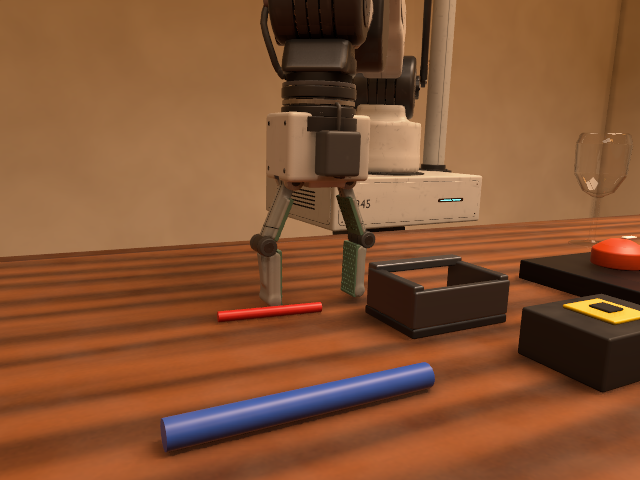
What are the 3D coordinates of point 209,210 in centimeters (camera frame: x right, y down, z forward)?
(-49.6, -13.2, 234.3)

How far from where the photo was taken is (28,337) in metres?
0.385

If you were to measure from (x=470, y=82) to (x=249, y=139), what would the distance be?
52.62 inches

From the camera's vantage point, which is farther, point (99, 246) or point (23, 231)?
point (99, 246)

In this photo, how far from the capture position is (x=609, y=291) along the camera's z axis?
501 millimetres

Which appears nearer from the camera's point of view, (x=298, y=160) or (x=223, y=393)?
(x=223, y=393)

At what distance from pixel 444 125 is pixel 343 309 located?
0.886 metres

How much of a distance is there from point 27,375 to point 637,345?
0.385 meters

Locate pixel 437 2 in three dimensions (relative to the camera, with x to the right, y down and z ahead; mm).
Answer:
(269, -543, 1194)

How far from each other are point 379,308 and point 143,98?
1.962 m

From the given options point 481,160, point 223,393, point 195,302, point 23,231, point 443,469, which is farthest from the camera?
point 481,160

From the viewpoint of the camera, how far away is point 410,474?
240 millimetres

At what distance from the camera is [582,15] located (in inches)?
126.14

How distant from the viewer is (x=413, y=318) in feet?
1.311

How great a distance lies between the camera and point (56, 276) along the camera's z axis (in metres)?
0.548

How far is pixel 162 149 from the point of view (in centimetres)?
220.1

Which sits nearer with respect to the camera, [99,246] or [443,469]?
[443,469]

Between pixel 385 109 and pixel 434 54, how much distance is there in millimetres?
266

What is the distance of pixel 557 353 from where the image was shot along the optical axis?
1.152ft

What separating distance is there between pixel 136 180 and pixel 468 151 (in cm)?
182.1

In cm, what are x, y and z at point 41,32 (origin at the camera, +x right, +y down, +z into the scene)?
(-102.7, -76.5, 192.6)

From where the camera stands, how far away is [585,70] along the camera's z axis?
10.845 feet

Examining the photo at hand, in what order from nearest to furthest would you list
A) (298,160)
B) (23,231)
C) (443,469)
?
(443,469)
(298,160)
(23,231)
